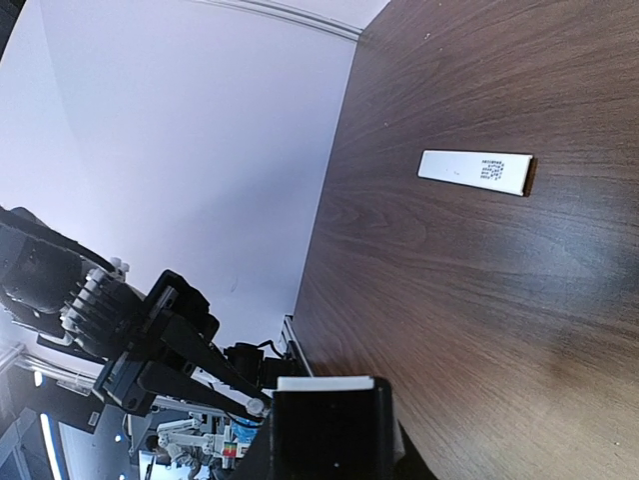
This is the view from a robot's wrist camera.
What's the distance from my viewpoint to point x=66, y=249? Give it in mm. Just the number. 187
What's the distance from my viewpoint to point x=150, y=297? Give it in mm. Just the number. 200
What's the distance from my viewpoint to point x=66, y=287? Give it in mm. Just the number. 184
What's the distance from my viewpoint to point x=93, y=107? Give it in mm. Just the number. 626
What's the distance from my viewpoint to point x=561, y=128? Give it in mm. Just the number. 174
